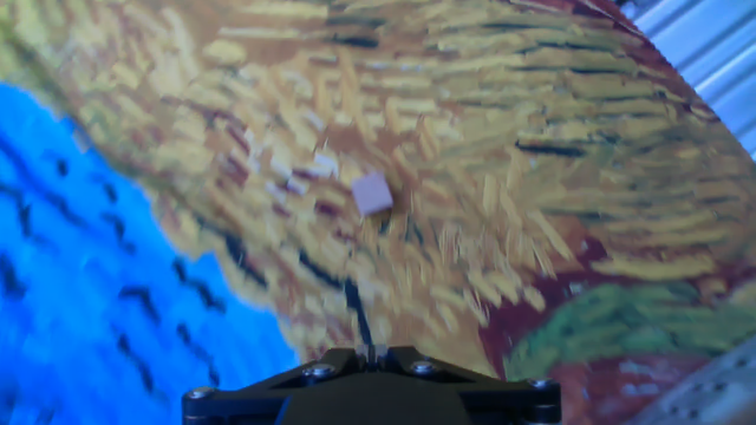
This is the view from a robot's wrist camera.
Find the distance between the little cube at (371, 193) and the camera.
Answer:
45.6 centimeters
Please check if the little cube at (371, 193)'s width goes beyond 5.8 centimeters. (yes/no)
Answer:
No
